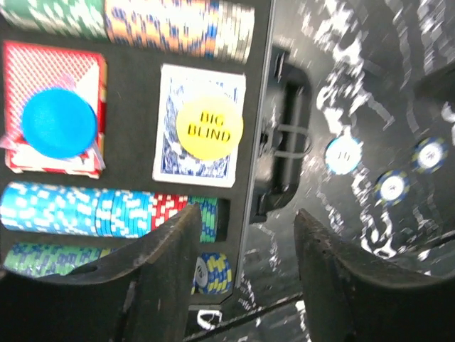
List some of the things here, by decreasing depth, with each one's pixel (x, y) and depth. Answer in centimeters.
1. light blue poker chip: [392, 187], 35.0 cm
2. light blue poker chip: [430, 154], 34.9 cm
3. light blue poker chip: [344, 153], 33.2 cm
4. blue playing card deck: [180, 86], 23.7 cm
5. yellow big blind button: [208, 127], 23.2 cm
6. blue round button: [57, 123], 21.3 cm

